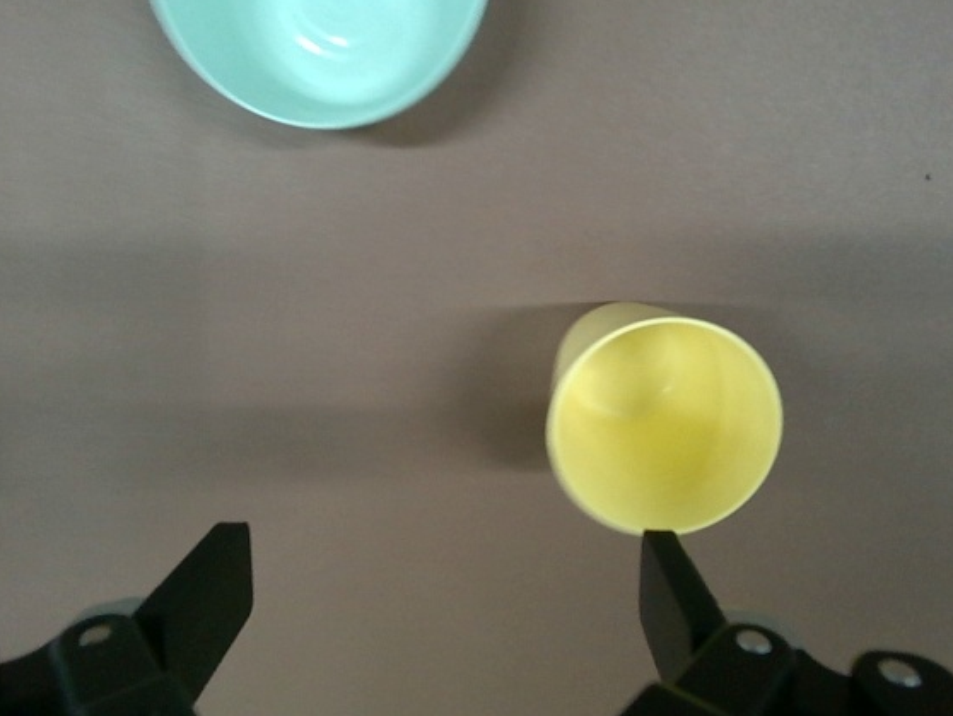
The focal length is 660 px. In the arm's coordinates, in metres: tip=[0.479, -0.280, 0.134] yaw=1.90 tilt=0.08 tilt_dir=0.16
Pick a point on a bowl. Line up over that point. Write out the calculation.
Bowl: pixel (318, 0)
Where the gripper would land: (470, 400)
Offset right in the image ≈ -0.058 m
Offset up in the image ≈ 0.170 m
Image right, in the arm's axes = (cos(yaw), sin(yaw)) = (cos(1.90), sin(1.90)) = (-0.323, 0.946)
Image up, in the arm's axes = (-sin(yaw), cos(yaw)) = (-0.946, -0.323)
Move = offset right × image right + offset up × image up = -0.058 × (-0.323, 0.946) + 0.170 × (-0.946, -0.323) = (-0.142, -0.110) m
New position = tip + move = (0.479, -0.280) + (-0.142, -0.110) = (0.337, -0.390) m
Length of the move = √((-0.142)² + (-0.110)²) = 0.180 m
Already lined up (within 0.02 m)? 0.180 ≥ 0.02, so no
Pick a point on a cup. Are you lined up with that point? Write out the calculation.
Cup: pixel (666, 422)
Where the gripper would land: (470, 400)
Offset right in the image ≈ 0.085 m
Offset up in the image ≈ -0.006 m
Image right, in the arm's axes = (cos(yaw), sin(yaw)) = (cos(1.90), sin(1.90)) = (-0.323, 0.946)
Image up, in the arm's axes = (-sin(yaw), cos(yaw)) = (-0.946, -0.323)
Move = offset right × image right + offset up × image up = 0.085 × (-0.323, 0.946) + (-0.006) × (-0.946, -0.323) = (-0.022, 0.082) m
New position = tip + move = (0.479, -0.280) + (-0.022, 0.082) = (0.457, -0.198) m
Length of the move = √((-0.022)² + 0.082²) = 0.085 m
Lined up (within 0.02 m)? 0.085 ≥ 0.02, so no
